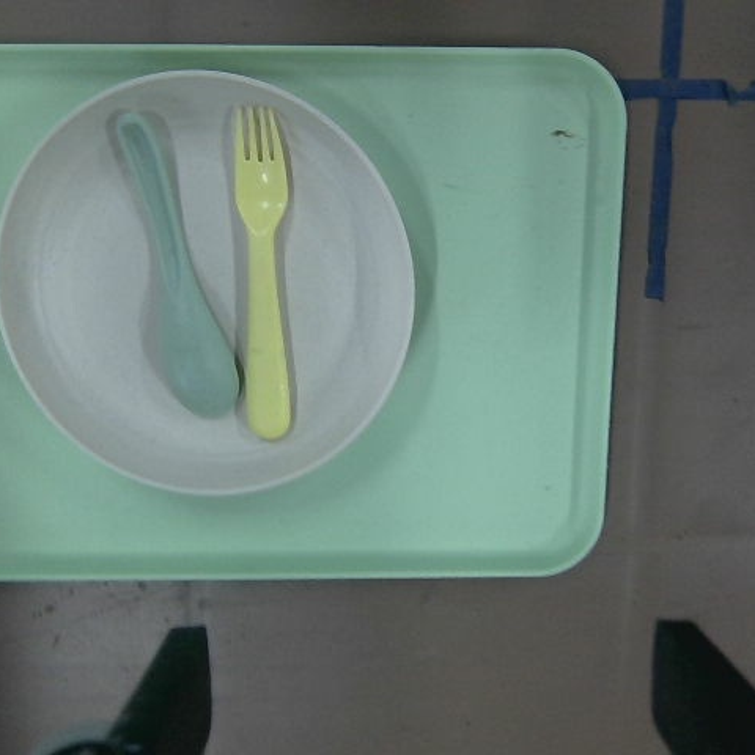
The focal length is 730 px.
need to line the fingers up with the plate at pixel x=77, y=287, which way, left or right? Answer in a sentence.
Aligning the TCP with the plate at pixel x=77, y=287 requires a shift to the left.
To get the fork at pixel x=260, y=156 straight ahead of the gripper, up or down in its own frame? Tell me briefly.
The gripper should go up.
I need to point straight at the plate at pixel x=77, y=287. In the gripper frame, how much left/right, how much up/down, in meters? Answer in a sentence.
The gripper should go 0.159 meters to the left and 0.084 meters up.
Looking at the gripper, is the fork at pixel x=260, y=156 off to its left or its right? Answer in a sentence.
With respect to the fingers, the fork at pixel x=260, y=156 is located on the left.
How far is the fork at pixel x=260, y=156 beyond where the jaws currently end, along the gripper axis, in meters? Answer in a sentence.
Counting only the direction the gripper points, the fork at pixel x=260, y=156 is ahead of the jaw tips by 0.208 meters.
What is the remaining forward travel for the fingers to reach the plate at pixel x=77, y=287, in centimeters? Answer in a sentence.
Counting only the direction the gripper points, the plate at pixel x=77, y=287 is ahead of the jaw tips by 20.8 centimeters.
